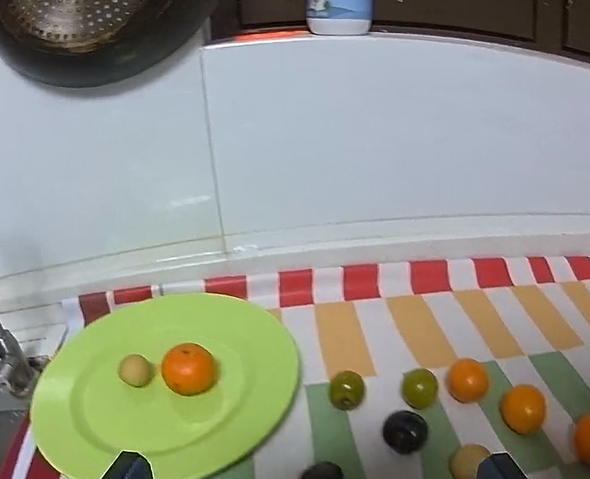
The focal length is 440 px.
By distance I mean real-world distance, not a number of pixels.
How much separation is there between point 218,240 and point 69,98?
203 millimetres

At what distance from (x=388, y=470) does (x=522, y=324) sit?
0.212 m

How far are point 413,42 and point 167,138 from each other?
0.236 meters

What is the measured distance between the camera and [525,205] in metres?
0.453

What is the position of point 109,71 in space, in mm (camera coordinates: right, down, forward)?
(-153, -148, 332)

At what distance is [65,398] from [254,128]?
0.278 meters

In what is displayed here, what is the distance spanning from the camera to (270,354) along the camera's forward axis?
1.095 feet

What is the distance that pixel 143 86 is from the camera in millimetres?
359

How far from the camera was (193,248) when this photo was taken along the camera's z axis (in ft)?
1.414

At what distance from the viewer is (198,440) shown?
0.267 meters

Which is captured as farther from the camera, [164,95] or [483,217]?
[483,217]

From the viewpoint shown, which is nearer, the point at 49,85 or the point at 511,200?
the point at 49,85

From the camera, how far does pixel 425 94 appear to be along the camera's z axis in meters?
0.392

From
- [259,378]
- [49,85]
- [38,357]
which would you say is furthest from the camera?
[38,357]

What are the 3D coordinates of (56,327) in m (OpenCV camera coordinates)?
(-0.255, 0.082, 0.414)

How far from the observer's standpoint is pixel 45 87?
34.2 cm

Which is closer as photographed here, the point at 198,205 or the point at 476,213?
the point at 198,205

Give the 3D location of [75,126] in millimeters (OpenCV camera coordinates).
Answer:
(-199, -113, 363)

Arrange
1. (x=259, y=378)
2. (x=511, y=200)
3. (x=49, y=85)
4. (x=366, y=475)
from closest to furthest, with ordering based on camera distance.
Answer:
(x=366, y=475), (x=259, y=378), (x=49, y=85), (x=511, y=200)

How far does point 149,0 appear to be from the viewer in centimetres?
29.2

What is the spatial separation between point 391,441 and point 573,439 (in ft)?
0.425

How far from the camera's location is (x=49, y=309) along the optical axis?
0.417m

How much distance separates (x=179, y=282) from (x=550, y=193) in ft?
1.374
